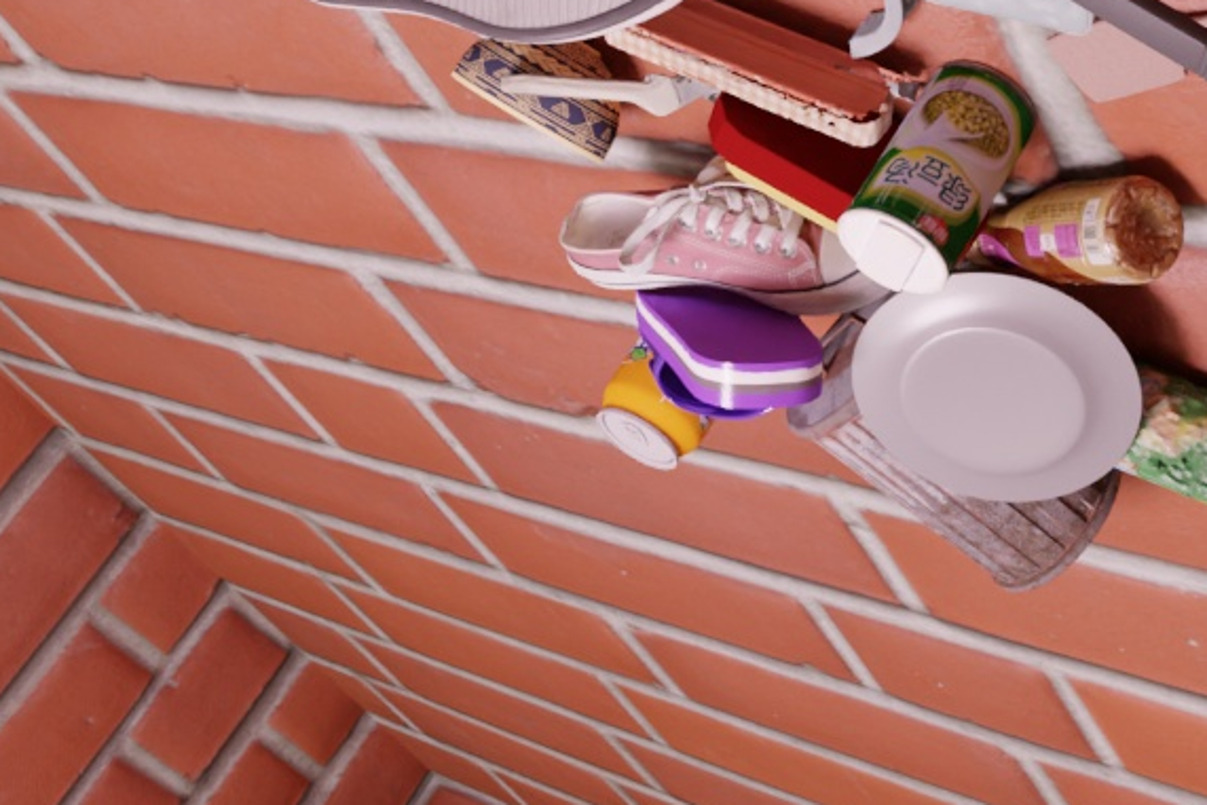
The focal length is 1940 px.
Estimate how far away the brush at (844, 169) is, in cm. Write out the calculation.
Edges: (707, 124), (988, 208)
Actual size across the view ≈ 17.3 cm
Apparent size = √((988 - 707)² + (208 - 124)²) = 293 px
Depth = focal length · actual size / apparent size = 1940 · 17.3 / 293 = 114.5 cm
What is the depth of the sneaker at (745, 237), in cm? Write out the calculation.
Edges: (561, 248), (891, 291)
Actual size across the view ≈ 21.3 cm
Apparent size = √((891 - 561)² + (291 - 248)²) = 333 px
Depth = focal length · actual size / apparent size = 1940 · 21.3 / 333 = 124.1 cm
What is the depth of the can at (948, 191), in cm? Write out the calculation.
Edges: (1000, 72), (873, 281)
Actual size across the view ≈ 13.6 cm
Apparent size = √((1000 - 873)² + (281 - 72)²) = 245 px
Depth = focal length · actual size / apparent size = 1940 · 13.6 / 245 = 107.7 cm
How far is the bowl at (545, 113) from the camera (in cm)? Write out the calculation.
Edges: (462, 53), (617, 131)
Actual size across the view ≈ 11.2 cm
Apparent size = √((617 - 462)² + (131 - 53)²) = 174 px
Depth = focal length · actual size / apparent size = 1940 · 11.2 / 174 = 124.9 cm
